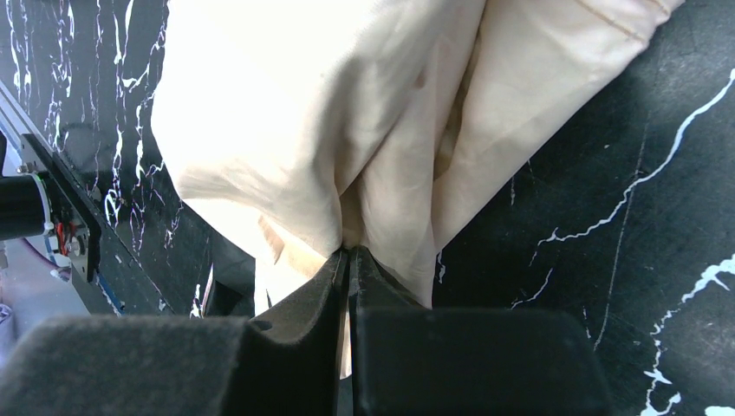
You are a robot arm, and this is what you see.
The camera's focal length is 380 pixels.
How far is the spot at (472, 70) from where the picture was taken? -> Close to 10.9 cm.
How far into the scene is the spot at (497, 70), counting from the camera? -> 10.5 cm from the camera.
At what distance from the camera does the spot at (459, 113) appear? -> Looks like 11.5 cm.
